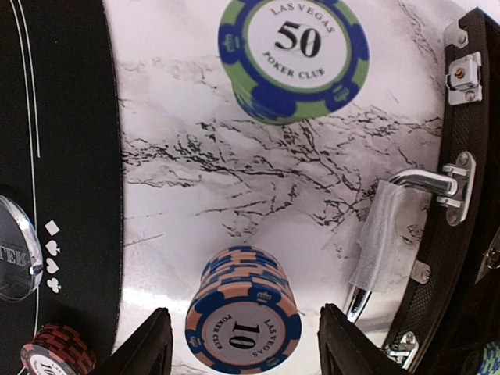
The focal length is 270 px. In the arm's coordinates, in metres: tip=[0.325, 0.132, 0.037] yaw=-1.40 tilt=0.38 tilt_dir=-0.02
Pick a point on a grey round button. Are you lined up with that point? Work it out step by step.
Grey round button: at (21, 258)
Spot straight below the gripper: (246, 322)
Gap right in the image ≈ -0.113 m
Gap up in the image ≈ 0.015 m
Image right, in the arm's axes = (cos(yaw), sin(yaw)) = (cos(-1.40), sin(-1.40)) = (0.170, -0.985)
Image up, in the arm's axes = (-sin(yaw), cos(yaw)) = (0.985, 0.170)
Move = gap right * image right + gap up * image up = -0.113 * (0.170, -0.985) + 0.015 * (0.985, 0.170) = (-0.004, 0.114) m
Goal = tip + move = (0.325, 0.132) + (-0.004, 0.114) = (0.321, 0.246) m
Length of the move = sqrt((-0.004)^2 + 0.114^2) = 0.114 m
Lined up (within 0.02 m)? 0.114 >= 0.02, so no
